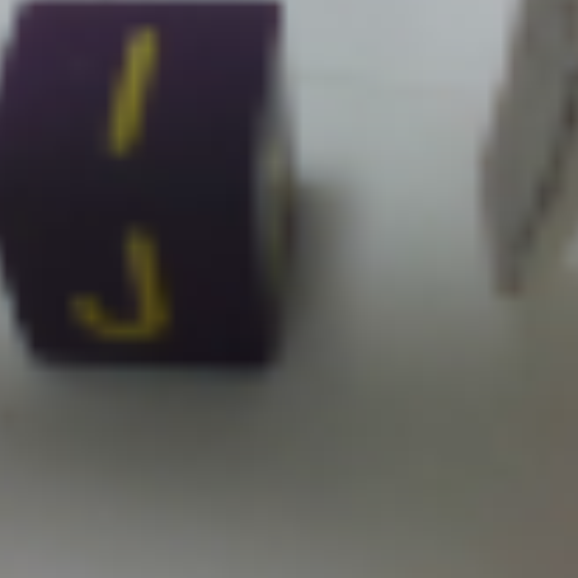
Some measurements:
### What depth would a depth sensor at the camera report for the purple block at [162, 162] (centimetres)? Digits only.
15.5

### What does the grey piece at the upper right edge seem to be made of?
Possibly plastic or metal; too blurry to be sure

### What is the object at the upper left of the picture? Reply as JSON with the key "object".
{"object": "dark purple block-like item with yellow markings"}

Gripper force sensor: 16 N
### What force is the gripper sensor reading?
The gripper force sensor reads 16 N.

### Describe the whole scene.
A blurry close-up shows a dark purple, block-like object with yellow marks resting on a plain pale grey surface. A grey piece, possibly a gripper finger, comes in from the upper right. The rest of the surface looks empty, with soft shadows.

